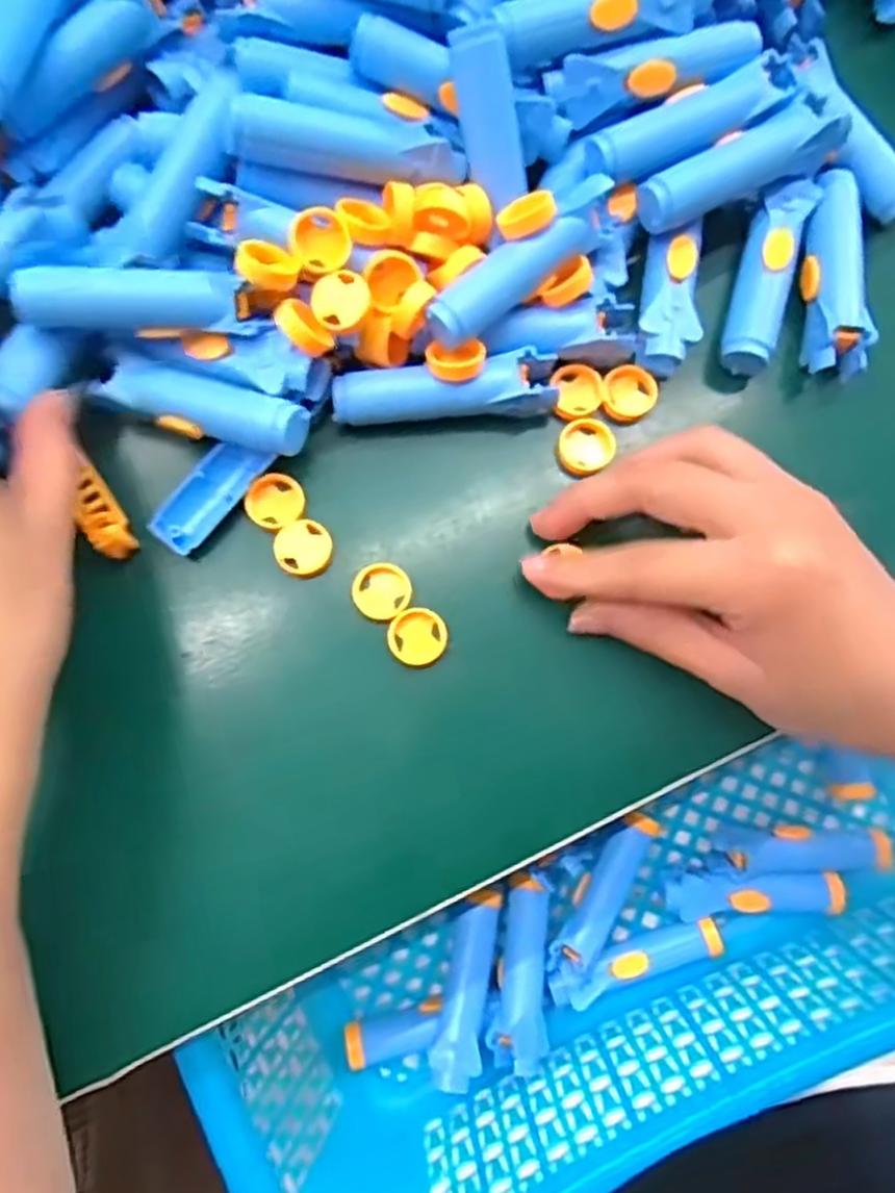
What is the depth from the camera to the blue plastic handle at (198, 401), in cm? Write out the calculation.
Edges: (98, 384), (305, 444)
Real size parallel to the image plane ≈ 7.3 cm
Apparent size = √((305 - 98)² + (444 - 384)²) = 216 px
Focal length ≈ 790 px
Depth = focal length · real size / apparent size = 790 · 7.3 / 216 = 26.7 cm
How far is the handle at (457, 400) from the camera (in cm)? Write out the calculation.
Edges: (332, 408), (554, 389)
Real size parallel to the image plane ≈ 7.9 cm
Apparent size = √((554 - 332)² + (408 - 389)²) = 223 px
Depth = focal length · real size / apparent size = 790 · 7.9 / 223 = 28.0 cm
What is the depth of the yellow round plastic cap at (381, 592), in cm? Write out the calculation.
Edges: (350, 592), (413, 592)
Real size parallel to the image plane ≈ 2.2 cm
Apparent size = 413 - 350 = 63 px
Depth = focal length · real size / apparent size = 790 · 2.2 / 63 = 27.6 cm
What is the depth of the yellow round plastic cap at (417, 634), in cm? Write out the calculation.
Edges: (385, 637), (449, 637)
Real size parallel to the image plane ≈ 2.2 cm
Apparent size = 449 - 385 = 64 px
Depth = focal length · real size / apparent size = 790 · 2.2 / 64 = 27.2 cm
